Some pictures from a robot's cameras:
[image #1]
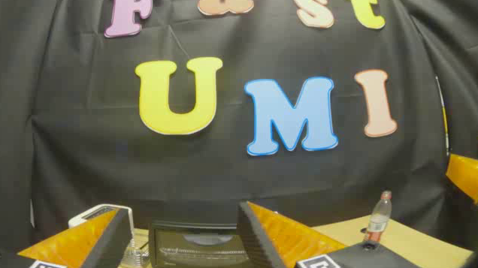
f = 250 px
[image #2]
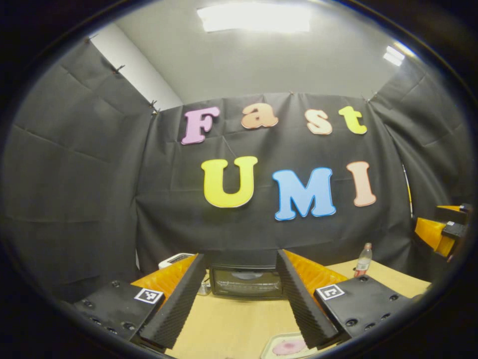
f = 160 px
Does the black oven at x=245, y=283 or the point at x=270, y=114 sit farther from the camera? The point at x=270, y=114
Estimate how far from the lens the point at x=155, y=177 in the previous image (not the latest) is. 33.3 in
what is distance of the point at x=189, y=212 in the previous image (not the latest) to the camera 33.3 in
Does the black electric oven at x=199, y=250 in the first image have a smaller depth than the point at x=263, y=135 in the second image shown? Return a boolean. True
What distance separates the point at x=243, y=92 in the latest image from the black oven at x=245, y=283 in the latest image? 112.1 in
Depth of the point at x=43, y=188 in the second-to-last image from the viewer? 30.3 in
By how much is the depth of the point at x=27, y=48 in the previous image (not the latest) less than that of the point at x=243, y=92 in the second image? 66.0 in
